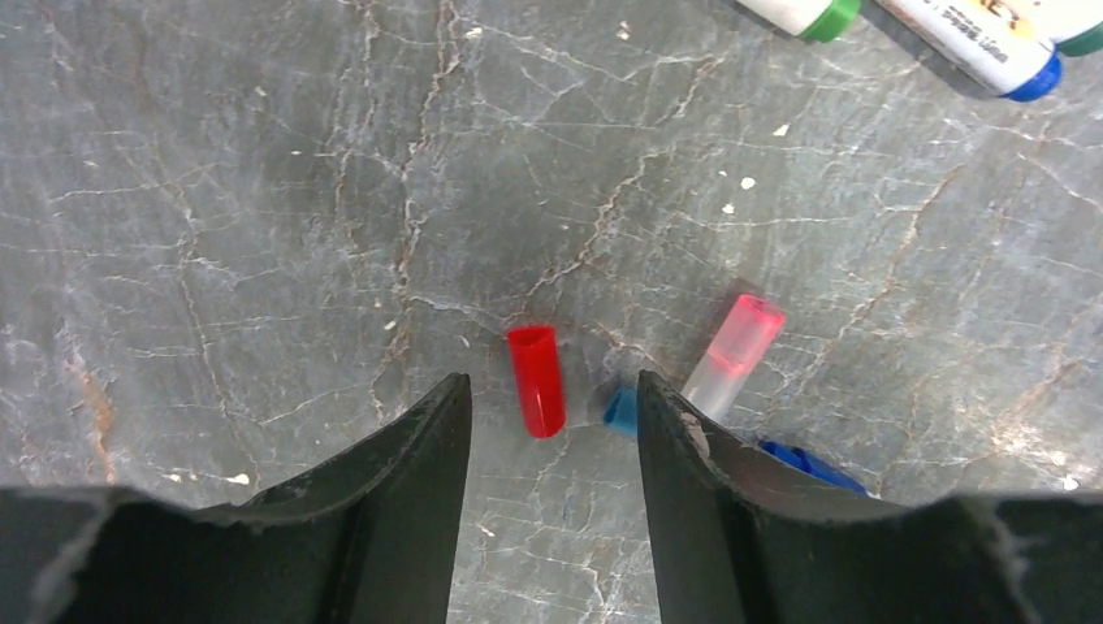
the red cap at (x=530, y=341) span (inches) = 1.3
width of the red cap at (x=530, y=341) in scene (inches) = 0.5
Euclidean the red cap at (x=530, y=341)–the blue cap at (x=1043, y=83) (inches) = 4.9
